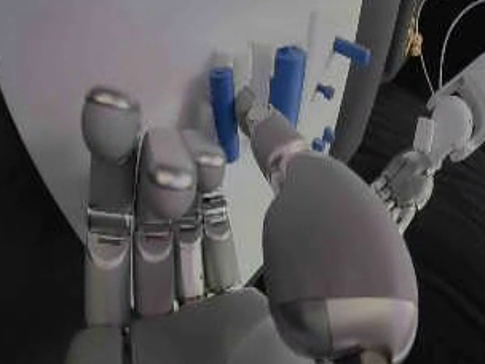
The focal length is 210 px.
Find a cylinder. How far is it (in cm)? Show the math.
Location: (289, 83)
Edges: (269, 82), (303, 87)
Size in pixels = √((303 − 269)² + (87 − 82)²) = 34 px
Actual size ≈ 2.5 cm
Distance = focal length × actual size ÷ size in pixels = 210 × 2.5 ÷ 34 = 15.4 cm
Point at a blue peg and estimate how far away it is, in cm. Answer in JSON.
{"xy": [225, 109], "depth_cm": 13.0}
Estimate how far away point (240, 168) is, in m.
0.196
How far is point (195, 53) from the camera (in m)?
0.118
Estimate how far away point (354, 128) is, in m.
0.540
